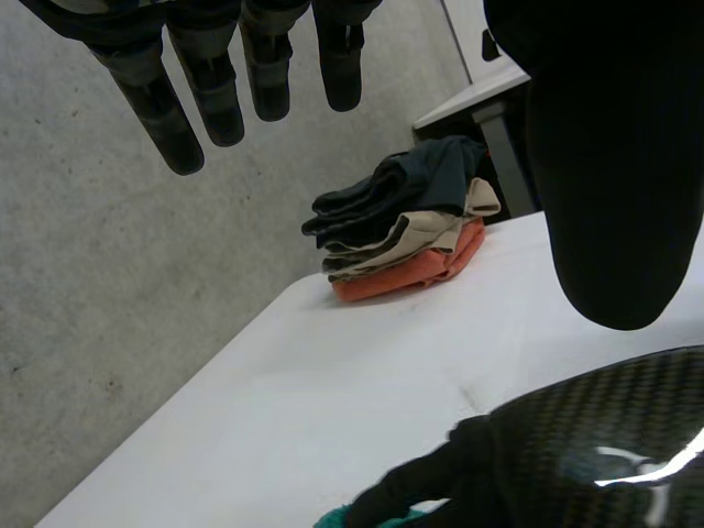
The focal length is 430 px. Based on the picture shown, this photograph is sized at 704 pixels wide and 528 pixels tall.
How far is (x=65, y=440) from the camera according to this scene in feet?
1.833

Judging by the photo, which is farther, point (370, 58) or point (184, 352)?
point (370, 58)

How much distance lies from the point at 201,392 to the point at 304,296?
10.52 inches

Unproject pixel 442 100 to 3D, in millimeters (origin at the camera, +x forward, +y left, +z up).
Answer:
(2077, -432, 807)

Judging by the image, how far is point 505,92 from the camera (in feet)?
5.038

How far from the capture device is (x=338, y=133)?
1253mm

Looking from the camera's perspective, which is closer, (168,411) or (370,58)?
(168,411)

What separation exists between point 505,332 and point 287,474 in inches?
9.76

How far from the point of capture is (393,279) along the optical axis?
0.607 m

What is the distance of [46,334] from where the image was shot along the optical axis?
56.6cm

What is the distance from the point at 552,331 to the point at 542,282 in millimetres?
100

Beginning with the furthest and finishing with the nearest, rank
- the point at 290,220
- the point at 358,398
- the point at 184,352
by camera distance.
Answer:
the point at 290,220, the point at 184,352, the point at 358,398

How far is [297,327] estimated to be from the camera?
706 mm

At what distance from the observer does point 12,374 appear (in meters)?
0.529

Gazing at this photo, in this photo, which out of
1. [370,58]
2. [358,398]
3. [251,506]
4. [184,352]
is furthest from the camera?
[370,58]

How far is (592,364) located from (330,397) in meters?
0.257

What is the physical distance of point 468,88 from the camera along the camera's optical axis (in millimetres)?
2268

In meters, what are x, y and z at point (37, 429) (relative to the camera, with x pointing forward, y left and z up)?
(0.538, 0.396, -0.204)

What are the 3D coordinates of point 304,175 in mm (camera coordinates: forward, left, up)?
(1084, 123, 232)

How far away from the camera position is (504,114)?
154.2 centimetres

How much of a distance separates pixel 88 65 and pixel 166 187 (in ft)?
0.718

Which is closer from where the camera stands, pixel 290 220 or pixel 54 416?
pixel 54 416

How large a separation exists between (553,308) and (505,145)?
1292 mm
